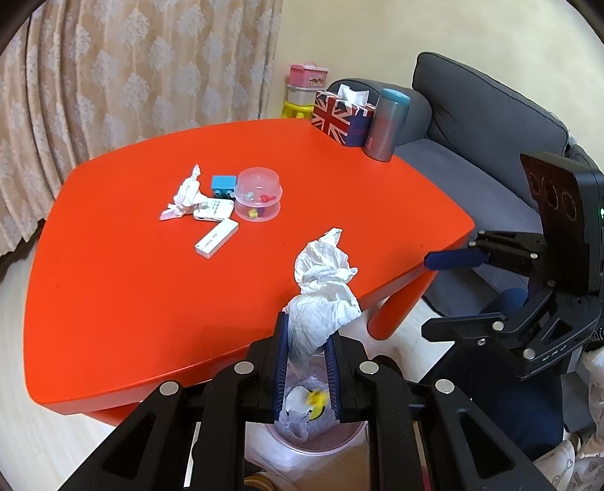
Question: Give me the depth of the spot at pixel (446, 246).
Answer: 0.326 m.

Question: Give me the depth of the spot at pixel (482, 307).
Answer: 0.651 m.

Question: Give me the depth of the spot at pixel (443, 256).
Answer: 0.190 m.

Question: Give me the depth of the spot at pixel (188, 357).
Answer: 0.172 m.

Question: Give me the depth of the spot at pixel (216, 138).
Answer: 0.473 m.

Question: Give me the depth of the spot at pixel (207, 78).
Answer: 0.991 m.

